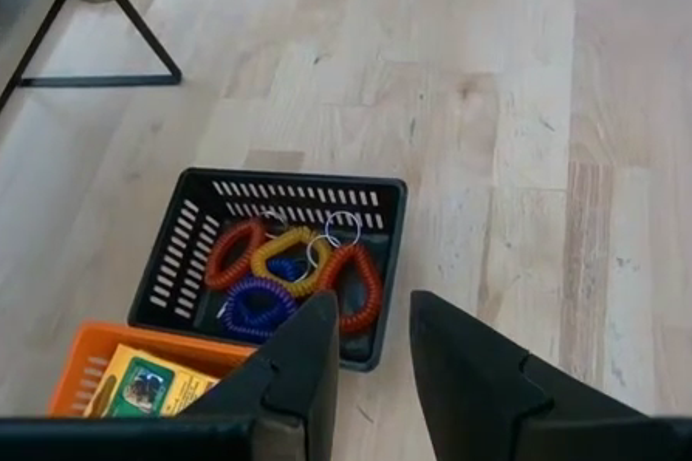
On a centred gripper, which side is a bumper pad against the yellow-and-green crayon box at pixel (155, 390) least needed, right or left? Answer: right
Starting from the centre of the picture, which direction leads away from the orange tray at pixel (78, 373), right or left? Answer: right
